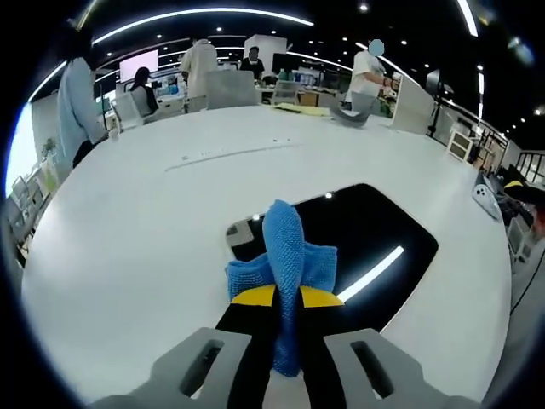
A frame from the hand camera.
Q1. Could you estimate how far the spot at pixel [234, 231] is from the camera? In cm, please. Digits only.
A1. 17.7

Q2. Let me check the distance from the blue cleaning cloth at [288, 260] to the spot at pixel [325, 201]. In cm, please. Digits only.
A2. 12.9

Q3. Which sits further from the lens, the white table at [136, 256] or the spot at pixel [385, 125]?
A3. spot at pixel [385, 125]

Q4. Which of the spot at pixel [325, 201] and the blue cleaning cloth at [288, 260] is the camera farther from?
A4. spot at pixel [325, 201]

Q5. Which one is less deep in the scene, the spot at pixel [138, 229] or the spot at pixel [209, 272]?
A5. spot at pixel [209, 272]

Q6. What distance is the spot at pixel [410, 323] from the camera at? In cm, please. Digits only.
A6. 10.7

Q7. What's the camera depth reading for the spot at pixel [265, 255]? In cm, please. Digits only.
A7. 12.7

